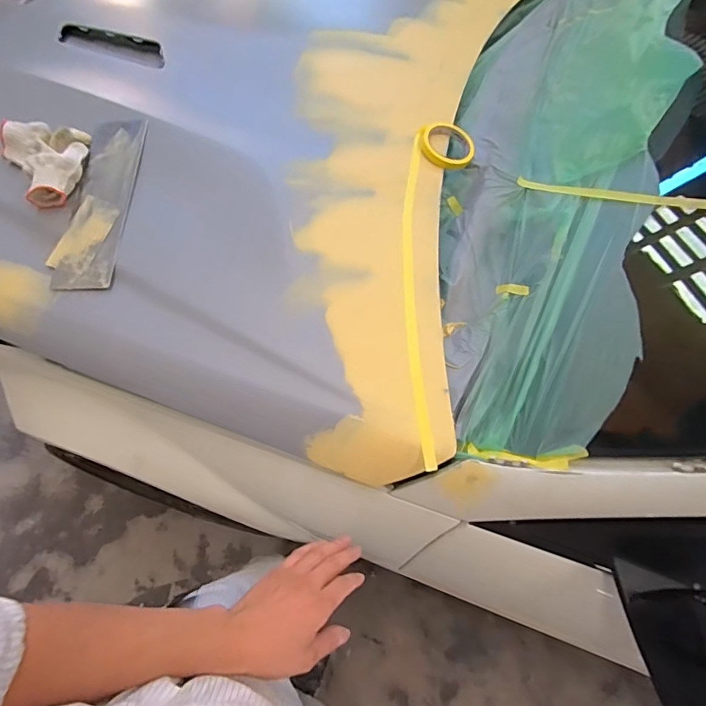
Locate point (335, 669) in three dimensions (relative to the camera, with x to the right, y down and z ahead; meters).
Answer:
(-0.047, 0.832, 1.176)

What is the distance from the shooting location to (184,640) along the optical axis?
1.229 feet

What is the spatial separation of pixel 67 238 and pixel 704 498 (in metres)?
0.897

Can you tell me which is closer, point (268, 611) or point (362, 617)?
point (268, 611)

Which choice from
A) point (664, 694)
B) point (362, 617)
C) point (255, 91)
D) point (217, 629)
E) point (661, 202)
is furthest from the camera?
point (362, 617)

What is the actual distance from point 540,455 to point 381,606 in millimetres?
905

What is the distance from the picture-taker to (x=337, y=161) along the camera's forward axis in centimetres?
74.9

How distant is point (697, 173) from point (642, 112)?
44.48 inches

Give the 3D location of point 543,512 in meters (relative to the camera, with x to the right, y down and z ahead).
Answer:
(0.239, 0.200, 0.564)

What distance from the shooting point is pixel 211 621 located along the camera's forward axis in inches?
15.71

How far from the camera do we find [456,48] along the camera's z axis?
3.044 feet

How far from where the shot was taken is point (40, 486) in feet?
4.341

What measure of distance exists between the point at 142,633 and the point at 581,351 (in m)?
0.558

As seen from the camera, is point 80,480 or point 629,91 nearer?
point 629,91

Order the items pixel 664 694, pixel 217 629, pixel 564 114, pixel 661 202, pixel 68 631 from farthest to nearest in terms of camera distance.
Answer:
pixel 564 114 > pixel 661 202 > pixel 664 694 > pixel 217 629 > pixel 68 631

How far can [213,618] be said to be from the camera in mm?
401

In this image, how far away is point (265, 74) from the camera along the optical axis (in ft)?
3.637

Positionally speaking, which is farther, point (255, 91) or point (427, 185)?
point (255, 91)

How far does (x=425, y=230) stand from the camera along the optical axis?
0.707m

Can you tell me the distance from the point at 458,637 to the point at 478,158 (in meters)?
1.175

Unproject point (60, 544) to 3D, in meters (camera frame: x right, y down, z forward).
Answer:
(-0.823, 0.539, 1.261)

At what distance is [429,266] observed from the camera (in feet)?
2.242

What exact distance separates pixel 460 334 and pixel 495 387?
9.9 centimetres
